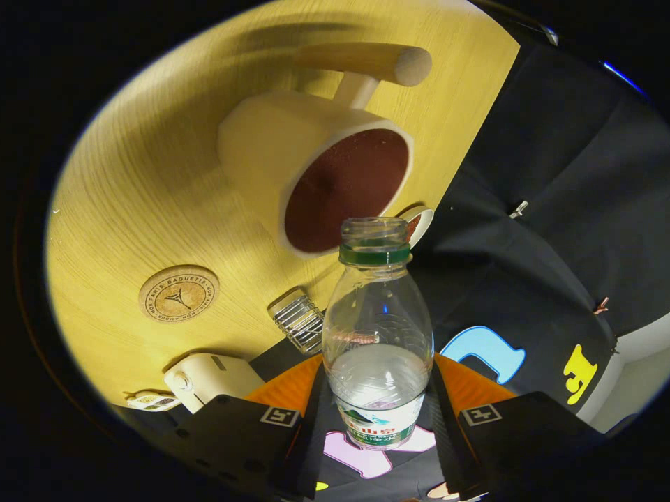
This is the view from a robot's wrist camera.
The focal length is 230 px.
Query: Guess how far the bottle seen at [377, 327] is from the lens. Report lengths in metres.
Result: Looks like 0.094 metres.
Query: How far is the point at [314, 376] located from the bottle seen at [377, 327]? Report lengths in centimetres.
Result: 5.2 centimetres or so.
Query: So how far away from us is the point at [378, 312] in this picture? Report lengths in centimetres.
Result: 9.5 centimetres from the camera.
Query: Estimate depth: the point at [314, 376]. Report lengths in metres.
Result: Around 0.107 metres.
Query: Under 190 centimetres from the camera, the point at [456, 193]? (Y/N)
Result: Y
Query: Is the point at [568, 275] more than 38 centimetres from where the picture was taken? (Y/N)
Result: Y
